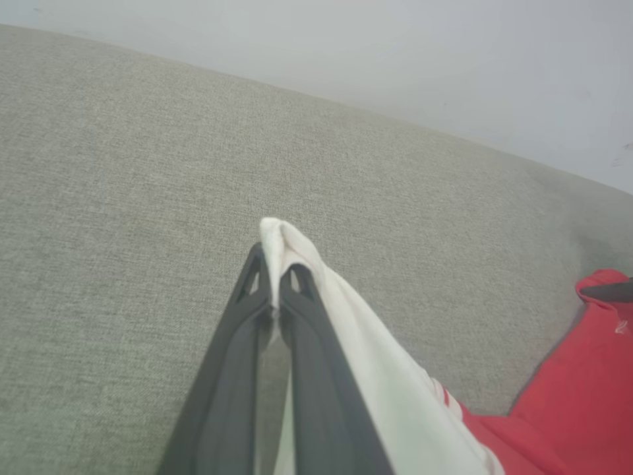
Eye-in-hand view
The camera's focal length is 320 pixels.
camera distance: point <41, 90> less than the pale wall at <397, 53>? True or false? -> true
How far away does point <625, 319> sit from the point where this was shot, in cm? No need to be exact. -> 28 cm
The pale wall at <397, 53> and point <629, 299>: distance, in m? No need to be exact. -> 0.45 m
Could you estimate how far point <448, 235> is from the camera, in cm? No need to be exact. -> 26 cm
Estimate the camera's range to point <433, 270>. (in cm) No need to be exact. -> 23 cm
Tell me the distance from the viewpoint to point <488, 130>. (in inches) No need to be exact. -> 25 in
